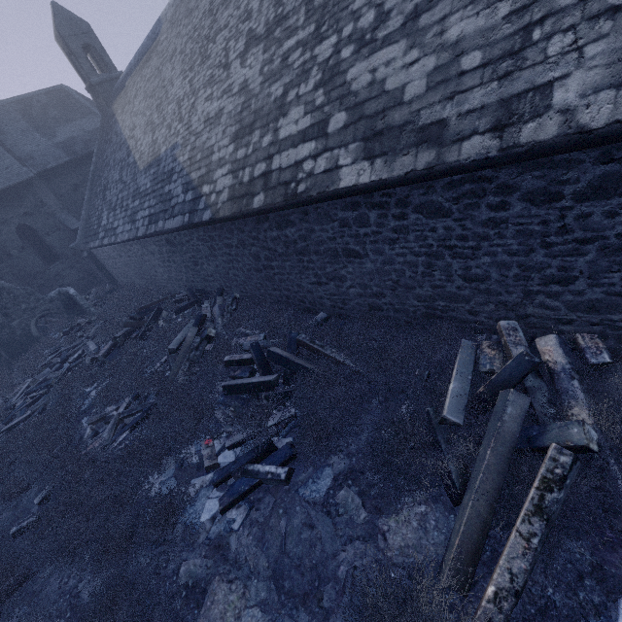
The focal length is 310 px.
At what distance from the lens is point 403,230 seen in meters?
4.45

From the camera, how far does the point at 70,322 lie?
15539 millimetres

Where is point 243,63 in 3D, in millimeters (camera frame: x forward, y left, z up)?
(7016, 1524, 5580)

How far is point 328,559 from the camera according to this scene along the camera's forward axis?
3.41m

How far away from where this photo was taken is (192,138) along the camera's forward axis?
8.44 metres

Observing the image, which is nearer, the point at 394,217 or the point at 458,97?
the point at 458,97

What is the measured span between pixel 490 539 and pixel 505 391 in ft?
4.70

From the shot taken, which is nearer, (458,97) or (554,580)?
(554,580)

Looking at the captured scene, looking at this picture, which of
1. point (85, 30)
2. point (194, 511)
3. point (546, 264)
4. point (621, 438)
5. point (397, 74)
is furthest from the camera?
point (85, 30)

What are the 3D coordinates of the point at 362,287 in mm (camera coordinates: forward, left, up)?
(5777, -948, 442)

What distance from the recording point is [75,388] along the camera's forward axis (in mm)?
9156

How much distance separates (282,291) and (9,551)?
681cm

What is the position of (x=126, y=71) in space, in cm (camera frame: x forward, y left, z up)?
(1566, 927, 1206)

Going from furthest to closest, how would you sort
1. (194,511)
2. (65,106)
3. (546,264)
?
(65,106)
(194,511)
(546,264)

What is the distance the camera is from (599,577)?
2545 mm

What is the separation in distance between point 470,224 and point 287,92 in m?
4.16

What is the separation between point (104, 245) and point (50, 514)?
12.4m

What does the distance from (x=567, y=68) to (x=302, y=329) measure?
203 inches

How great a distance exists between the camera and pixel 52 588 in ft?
14.8

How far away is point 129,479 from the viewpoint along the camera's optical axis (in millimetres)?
5398

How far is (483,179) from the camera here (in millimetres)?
3416

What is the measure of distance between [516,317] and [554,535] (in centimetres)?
251

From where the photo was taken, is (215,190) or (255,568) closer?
(255,568)
